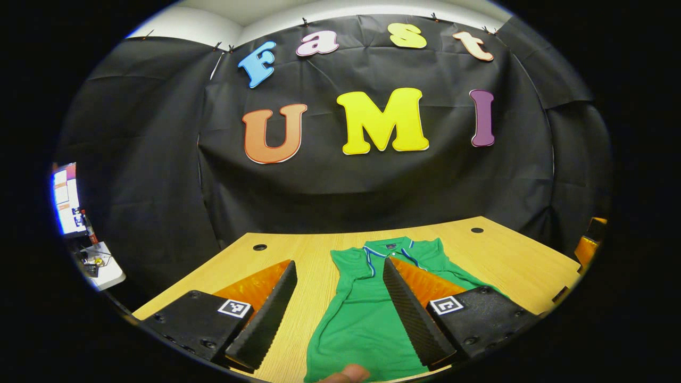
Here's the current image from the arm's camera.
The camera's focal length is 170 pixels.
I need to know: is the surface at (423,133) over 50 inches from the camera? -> No.
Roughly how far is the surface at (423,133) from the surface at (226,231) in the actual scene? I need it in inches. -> ~40.6 inches.
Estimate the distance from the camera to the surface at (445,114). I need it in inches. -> ~20.6 inches.
